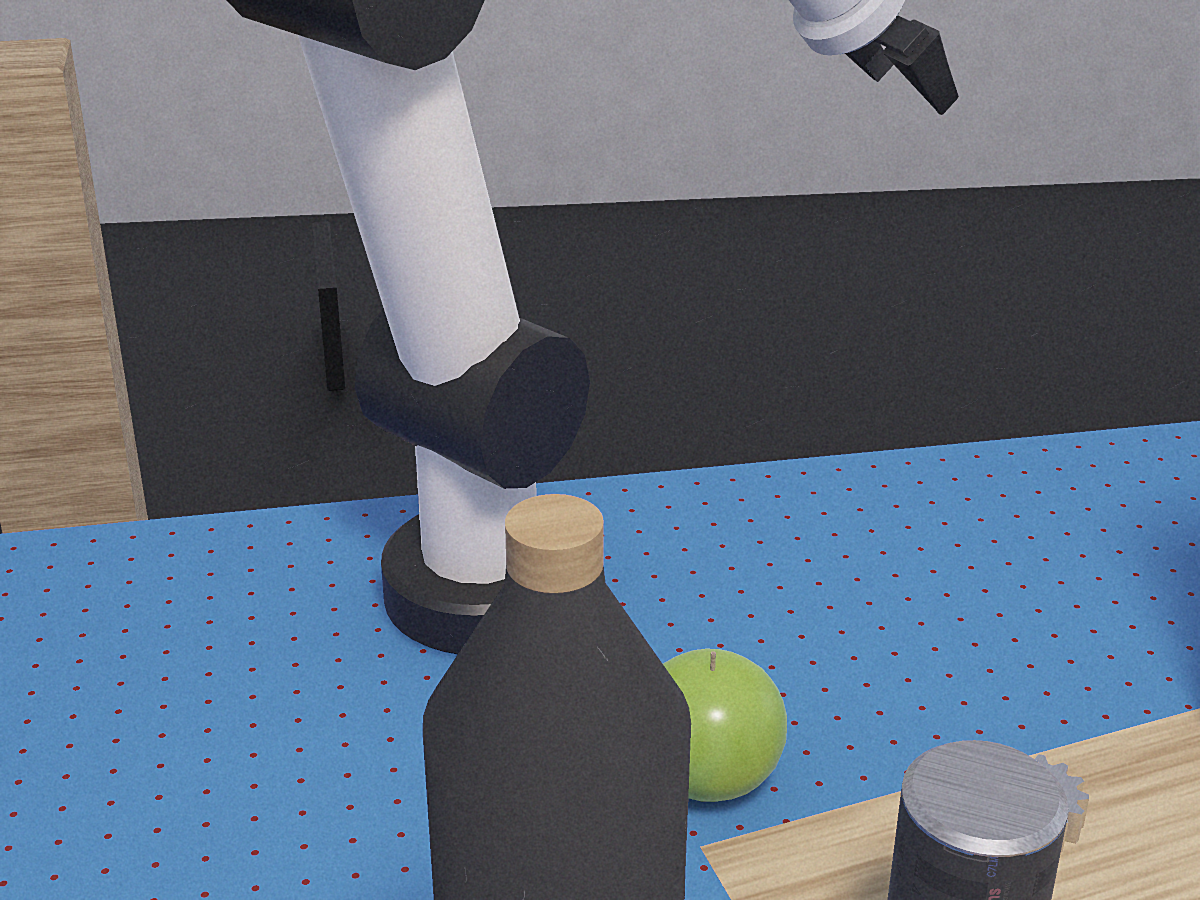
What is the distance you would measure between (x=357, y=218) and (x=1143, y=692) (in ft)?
1.594

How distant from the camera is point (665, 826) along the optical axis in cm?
56.8

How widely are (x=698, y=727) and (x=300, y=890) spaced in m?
0.202

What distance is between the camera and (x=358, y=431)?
9.564 ft

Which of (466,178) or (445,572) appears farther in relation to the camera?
(445,572)

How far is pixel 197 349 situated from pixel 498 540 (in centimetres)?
229.9

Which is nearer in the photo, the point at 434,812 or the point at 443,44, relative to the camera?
the point at 434,812

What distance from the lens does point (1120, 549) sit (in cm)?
106.2

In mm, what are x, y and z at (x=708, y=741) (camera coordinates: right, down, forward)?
(51, 138, 836)

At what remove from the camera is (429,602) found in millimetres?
961

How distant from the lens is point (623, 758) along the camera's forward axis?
54.6 cm

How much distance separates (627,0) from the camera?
11.379 feet

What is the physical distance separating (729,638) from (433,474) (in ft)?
0.628

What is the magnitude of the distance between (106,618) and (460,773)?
1.673 ft

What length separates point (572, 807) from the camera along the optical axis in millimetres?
541

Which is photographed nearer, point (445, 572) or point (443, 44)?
point (443, 44)

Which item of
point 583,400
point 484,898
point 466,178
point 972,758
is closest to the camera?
point 484,898

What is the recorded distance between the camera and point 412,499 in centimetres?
110.6

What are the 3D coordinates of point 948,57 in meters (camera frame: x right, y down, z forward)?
(0.711, -0.801, 3.601)

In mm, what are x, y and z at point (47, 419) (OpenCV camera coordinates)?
(-563, -31, 1798)

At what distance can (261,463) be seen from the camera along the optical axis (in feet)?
9.289

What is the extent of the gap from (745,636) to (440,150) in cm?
33.8

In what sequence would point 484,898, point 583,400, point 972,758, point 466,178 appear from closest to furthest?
1. point 484,898
2. point 972,758
3. point 466,178
4. point 583,400
